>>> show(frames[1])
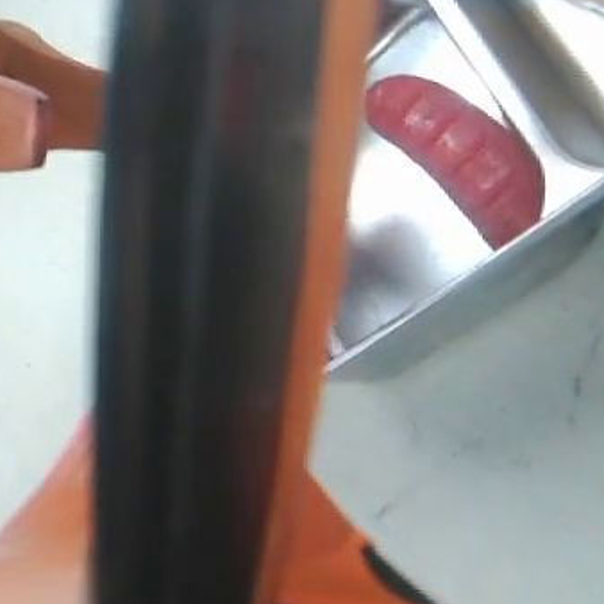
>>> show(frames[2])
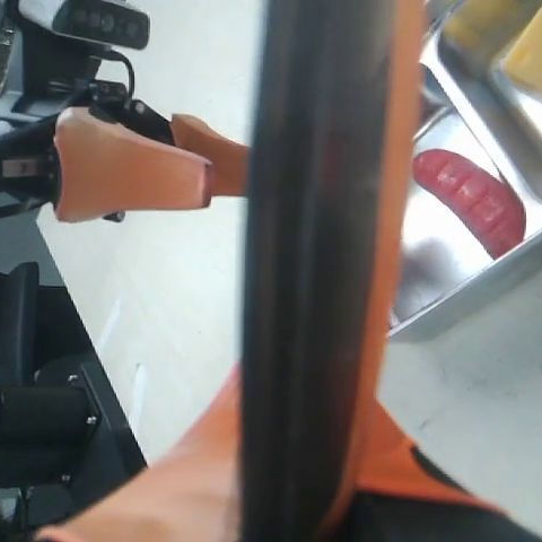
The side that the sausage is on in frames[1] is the right.
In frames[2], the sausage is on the right.
